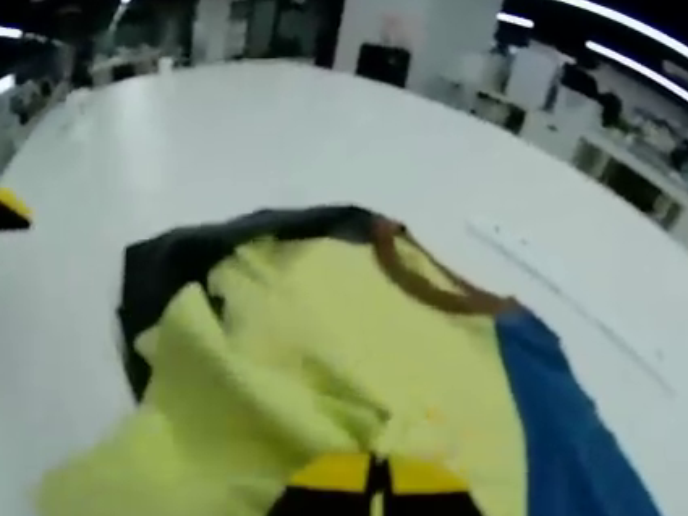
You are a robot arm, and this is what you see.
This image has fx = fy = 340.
Q: Distance of the spot at pixel x=611, y=306 relative to the spot at pixel x=439, y=107 (metres)? Number only.
A: 0.856
Q: Distance of the spot at pixel x=371, y=115 relative to the spot at pixel x=637, y=426 (metres)? Number only.
A: 0.717
Q: Distance of the spot at pixel x=501, y=479 relative to the spot at pixel x=418, y=34 (metres)? Number only.
A: 2.698
Q: What depth would a depth sensor at the camera report for the spot at pixel x=501, y=479 (metres)? Number only.
A: 0.138
Q: closest to cam between the spot at pixel x=379, y=340 and the spot at pixel x=439, y=107?
A: spot at pixel x=379, y=340
